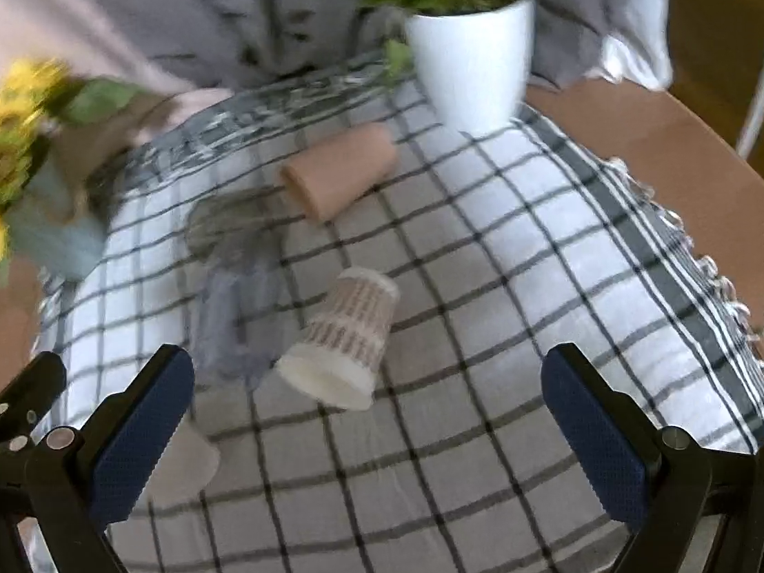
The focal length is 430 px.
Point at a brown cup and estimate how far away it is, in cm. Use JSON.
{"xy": [339, 172], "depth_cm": 40.1}
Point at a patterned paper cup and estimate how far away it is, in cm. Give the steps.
Location: (343, 337)
Edges: (315, 314), (381, 362)
Size in pixels = sqrt((381 - 315)^2 + (362 - 314)^2) = 82 px
Real size ≈ 5.7 cm
Distance = focal length * real size / size in pixels = 430 * 5.7 / 82 = 29.9 cm
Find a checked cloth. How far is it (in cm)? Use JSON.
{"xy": [470, 248], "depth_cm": 37.5}
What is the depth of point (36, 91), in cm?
34.0
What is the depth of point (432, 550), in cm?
22.4
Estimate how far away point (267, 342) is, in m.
0.33
